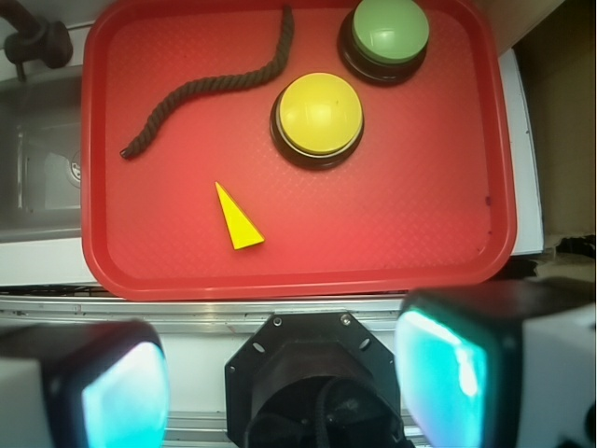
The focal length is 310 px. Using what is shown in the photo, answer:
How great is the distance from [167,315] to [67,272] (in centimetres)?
11.8

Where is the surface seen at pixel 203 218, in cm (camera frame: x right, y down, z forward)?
(-7.9, -1.0, 30.5)

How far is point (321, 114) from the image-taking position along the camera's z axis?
0.28 metres

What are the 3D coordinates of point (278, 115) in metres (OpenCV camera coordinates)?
(-0.005, -0.105, 0.283)

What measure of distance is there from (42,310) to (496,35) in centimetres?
57.4

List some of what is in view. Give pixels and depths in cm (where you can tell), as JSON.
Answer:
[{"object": "long dark green twisted rope", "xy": [207, 86]}, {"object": "yellow-domed button", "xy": [319, 117], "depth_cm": 27.7}, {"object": "green button", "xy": [391, 34], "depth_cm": 28.2}, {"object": "red tray", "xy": [393, 242], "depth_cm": 30.8}, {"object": "yellow wedge block", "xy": [238, 220], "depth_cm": 29.6}]

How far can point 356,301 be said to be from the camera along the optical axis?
0.30 meters

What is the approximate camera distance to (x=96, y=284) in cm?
30.6

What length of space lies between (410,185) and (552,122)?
0.19m

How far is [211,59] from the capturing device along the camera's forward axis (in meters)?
0.31

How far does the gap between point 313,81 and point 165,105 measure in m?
0.15

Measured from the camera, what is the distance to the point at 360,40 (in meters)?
0.28

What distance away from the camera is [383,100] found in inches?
12.42

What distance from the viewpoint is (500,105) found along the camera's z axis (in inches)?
12.00

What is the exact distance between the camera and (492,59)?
307mm
